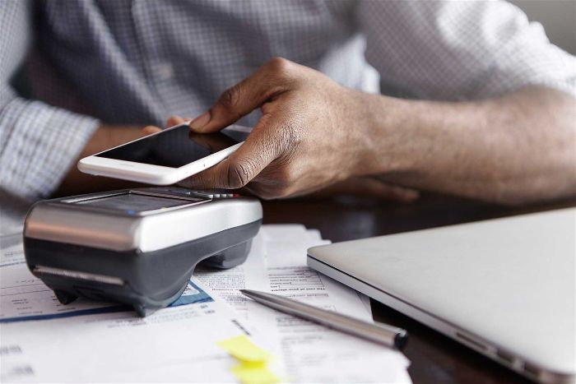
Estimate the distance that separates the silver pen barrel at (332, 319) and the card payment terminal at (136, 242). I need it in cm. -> 13.1cm
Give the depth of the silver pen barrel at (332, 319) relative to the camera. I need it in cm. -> 52.6cm
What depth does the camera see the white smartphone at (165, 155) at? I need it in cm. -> 57.5cm
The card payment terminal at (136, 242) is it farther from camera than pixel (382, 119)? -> No
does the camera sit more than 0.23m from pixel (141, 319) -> Yes
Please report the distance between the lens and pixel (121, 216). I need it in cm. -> 51.5cm
